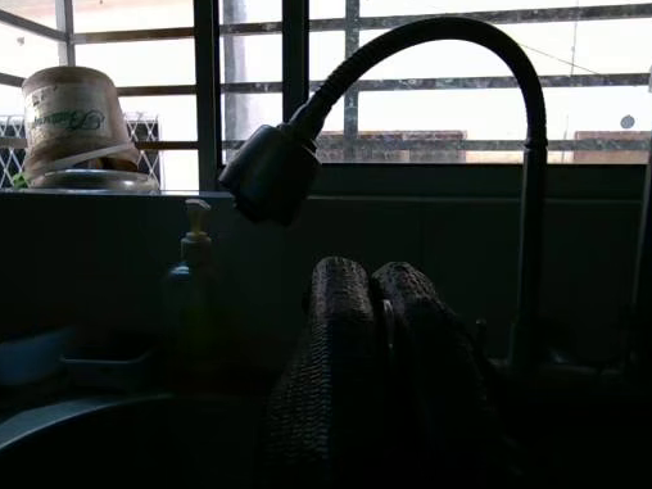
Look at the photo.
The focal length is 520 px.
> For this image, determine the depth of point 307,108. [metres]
0.289 metres
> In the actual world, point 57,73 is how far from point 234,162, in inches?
24.3 inches
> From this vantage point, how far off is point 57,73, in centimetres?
75.6 centimetres
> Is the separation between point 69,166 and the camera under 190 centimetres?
yes
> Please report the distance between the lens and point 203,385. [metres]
0.492 metres
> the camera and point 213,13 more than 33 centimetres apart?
yes
